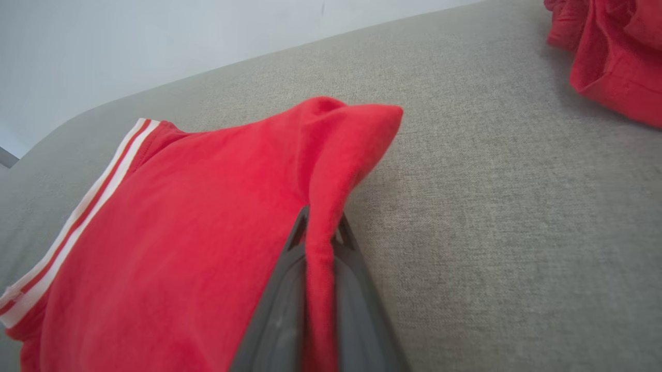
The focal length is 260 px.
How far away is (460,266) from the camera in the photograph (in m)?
0.101

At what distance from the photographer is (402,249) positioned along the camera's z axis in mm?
110

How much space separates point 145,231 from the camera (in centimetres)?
14.9

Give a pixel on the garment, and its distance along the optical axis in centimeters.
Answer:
(196, 216), 14.5 centimeters

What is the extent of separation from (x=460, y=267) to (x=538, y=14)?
0.707 feet

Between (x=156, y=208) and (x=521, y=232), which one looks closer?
(x=521, y=232)

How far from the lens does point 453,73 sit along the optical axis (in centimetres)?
16.9

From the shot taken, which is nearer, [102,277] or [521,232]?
[521,232]

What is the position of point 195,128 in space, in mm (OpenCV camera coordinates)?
(-112, -46, 210)

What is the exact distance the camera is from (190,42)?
43.6 centimetres

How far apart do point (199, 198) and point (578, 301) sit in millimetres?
183

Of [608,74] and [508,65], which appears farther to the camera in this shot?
[508,65]

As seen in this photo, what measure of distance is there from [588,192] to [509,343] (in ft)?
0.239

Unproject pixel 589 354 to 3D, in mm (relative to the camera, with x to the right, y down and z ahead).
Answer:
(85, 56, 77)

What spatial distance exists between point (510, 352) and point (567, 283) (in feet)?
0.110

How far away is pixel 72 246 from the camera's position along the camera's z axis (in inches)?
6.40

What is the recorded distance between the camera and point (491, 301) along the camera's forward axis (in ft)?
0.302

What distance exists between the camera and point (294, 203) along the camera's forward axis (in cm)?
13.4
